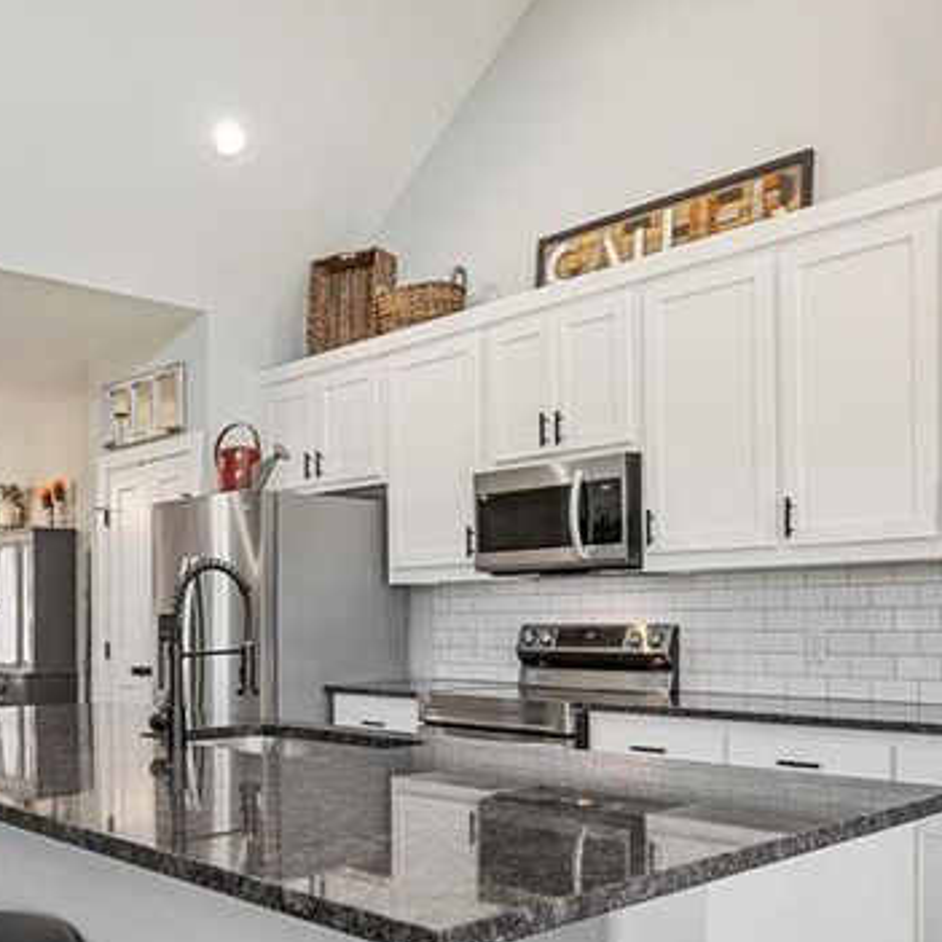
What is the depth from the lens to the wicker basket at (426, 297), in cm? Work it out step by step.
Opposite edges: (374, 313), (468, 289)
True size across the view ≈ 40.3 cm
Apparent size = √((468 - 374)² + (313 - 289)²) = 97 px
Focal length ≈ 1140 px
Depth = focal length · true size / apparent size = 1140 · 40.3 / 97 = 473.6 cm
